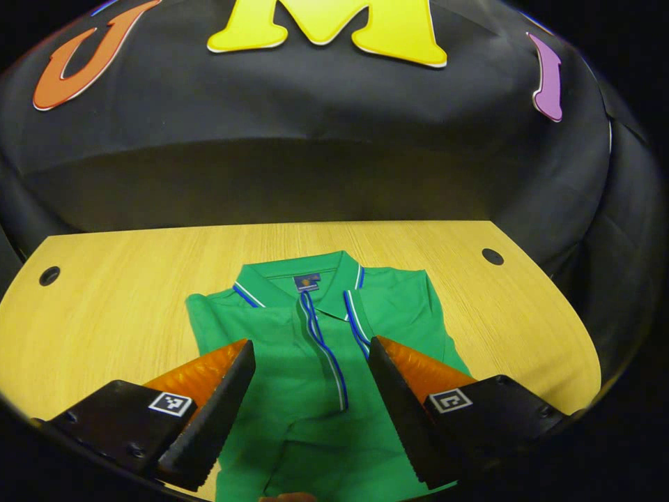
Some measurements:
Distance from camera: which is greater, the spot at pixel (335,171) or the spot at pixel (368,232)? Answer: spot at pixel (368,232)
What's the z-distance of the spot at pixel (436,371) from the camera? I need it in cm. Round it. Just the number. Answer: 9
Is the spot at pixel (470,183) or is the spot at pixel (334,171) the farther one from the camera? Answer: spot at pixel (470,183)
What distance is the spot at pixel (424,364) from the camera at? I need it in cm. Round it. Just the number. Answer: 10
How far is the spot at pixel (436,371) to the spot at pixel (470,183)? I need it in cm. Round it. Just the number. Answer: 44
